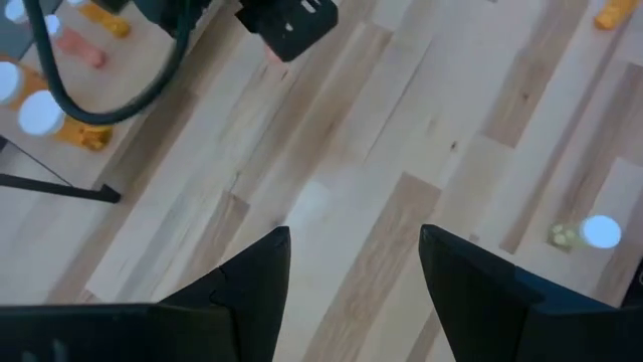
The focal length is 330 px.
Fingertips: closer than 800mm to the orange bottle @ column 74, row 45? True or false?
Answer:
true
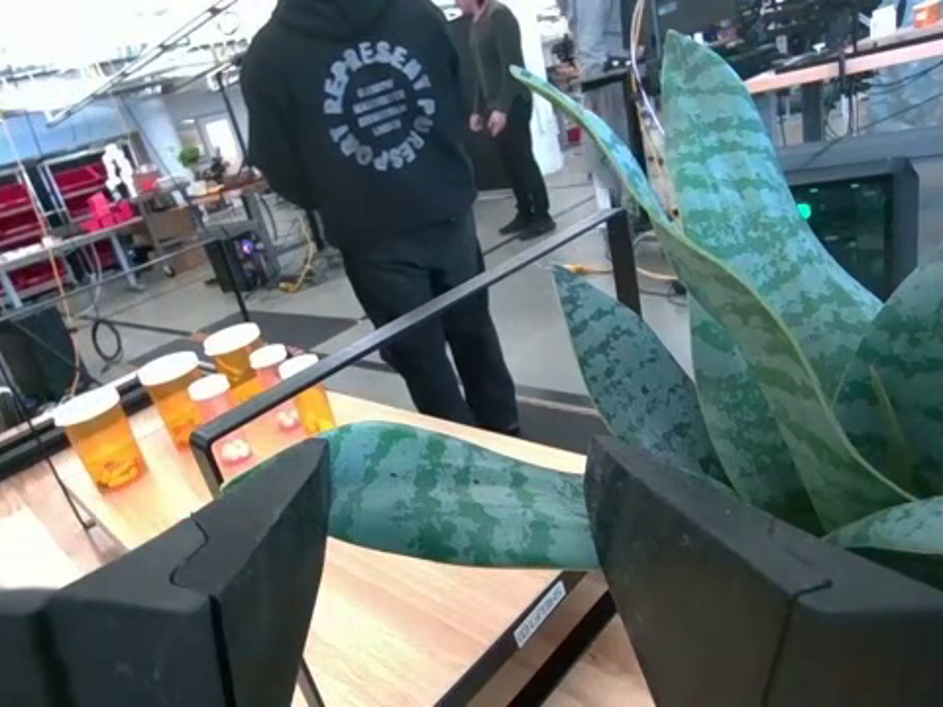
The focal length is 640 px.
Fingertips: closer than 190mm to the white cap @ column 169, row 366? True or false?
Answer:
false
